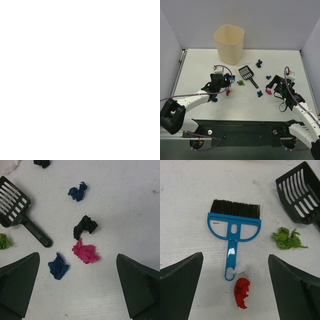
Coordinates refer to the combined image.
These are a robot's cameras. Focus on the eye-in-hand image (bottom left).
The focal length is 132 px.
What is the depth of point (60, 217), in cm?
31.4
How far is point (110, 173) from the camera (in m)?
0.29
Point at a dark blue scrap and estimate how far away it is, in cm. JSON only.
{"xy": [58, 266], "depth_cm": 28.5}
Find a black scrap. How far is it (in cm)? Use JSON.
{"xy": [85, 226], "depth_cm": 26.3}
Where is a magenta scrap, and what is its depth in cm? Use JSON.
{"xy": [85, 253], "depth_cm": 25.9}
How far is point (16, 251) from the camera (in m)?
0.34
